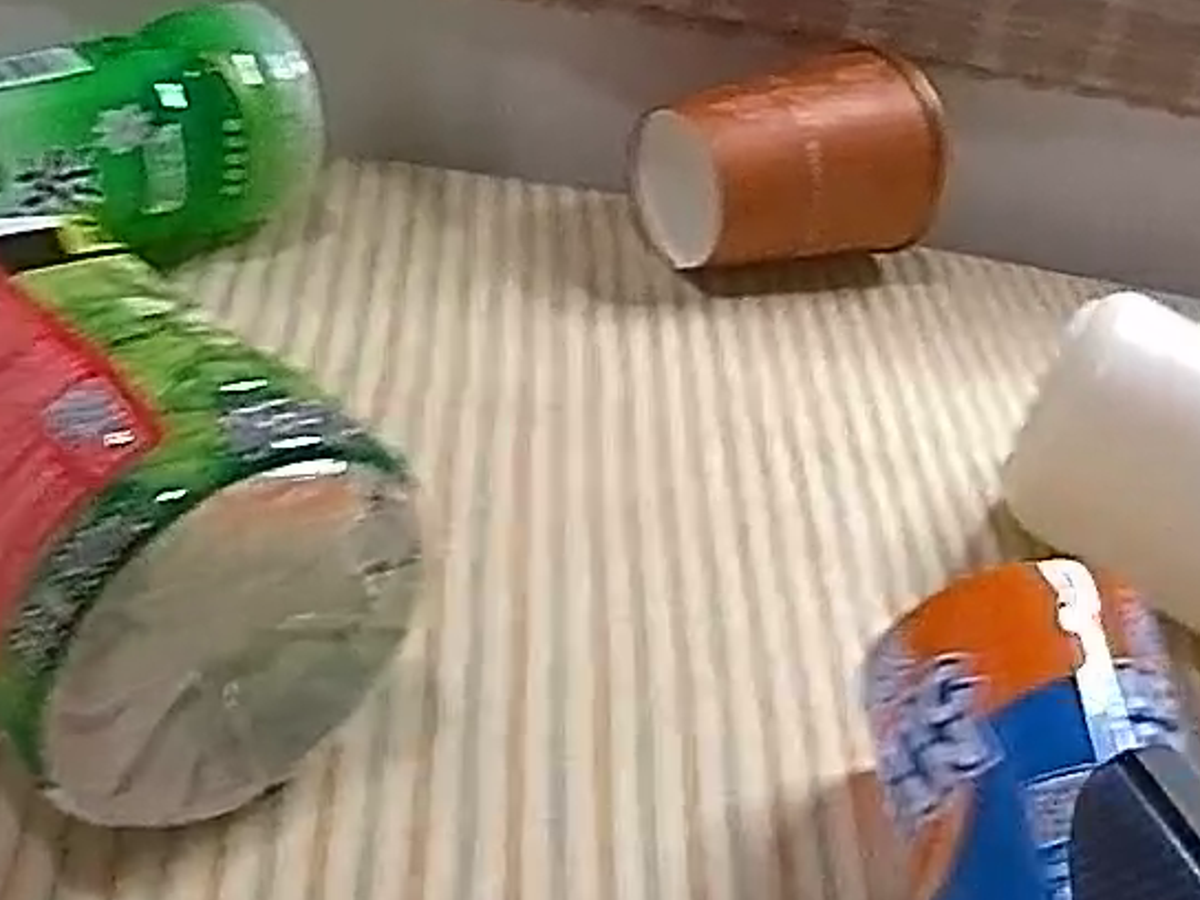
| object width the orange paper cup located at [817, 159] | 5.8 cm. |
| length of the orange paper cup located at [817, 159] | 10.3 cm. |
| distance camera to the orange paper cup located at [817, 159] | 40.3 cm. |
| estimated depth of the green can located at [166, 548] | 19.4 cm. |
